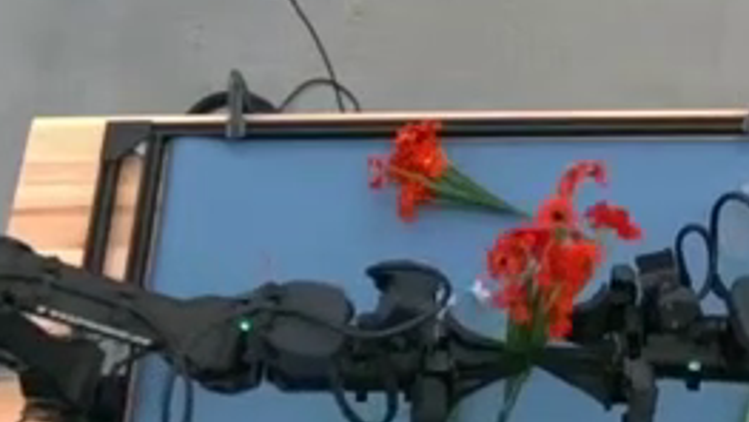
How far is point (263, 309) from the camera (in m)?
0.679
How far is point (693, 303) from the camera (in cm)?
70.1
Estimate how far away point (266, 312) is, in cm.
67.9
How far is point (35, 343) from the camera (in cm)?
84.3
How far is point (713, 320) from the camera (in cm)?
75.4
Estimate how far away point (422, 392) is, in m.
0.704
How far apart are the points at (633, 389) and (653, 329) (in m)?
0.072
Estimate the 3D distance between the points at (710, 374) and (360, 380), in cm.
29.0
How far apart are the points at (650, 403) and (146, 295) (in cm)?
40.3
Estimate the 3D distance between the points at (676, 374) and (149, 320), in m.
0.429
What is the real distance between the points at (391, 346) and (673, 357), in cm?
23.1
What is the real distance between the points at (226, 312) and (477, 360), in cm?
21.0
